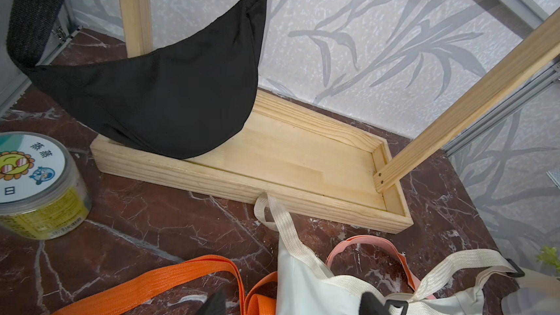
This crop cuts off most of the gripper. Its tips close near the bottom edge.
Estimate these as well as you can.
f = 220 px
Operator: how far away is the black bag at (156, 94) from the camera in this shot
Robot: The camera is 30.3 cm from the black bag at (156, 94).
Operator: Which way is the black bag at (156, 94) from the gripper, left or right?
Robot: Hmm, left.
Operator: in the cam frame, jaws up or down toward the black bag at (156, 94)
Robot: Nudge it up.
